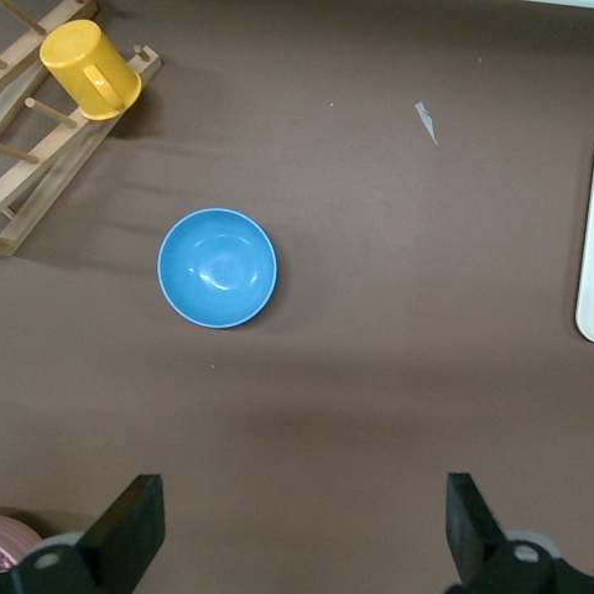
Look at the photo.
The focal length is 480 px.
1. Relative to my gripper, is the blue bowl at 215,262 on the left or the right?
I'm going with left.
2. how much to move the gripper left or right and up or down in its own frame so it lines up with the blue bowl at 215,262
Go 13.5cm to the left and 7.4cm up.
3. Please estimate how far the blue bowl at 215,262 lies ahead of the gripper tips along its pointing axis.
41.6cm.
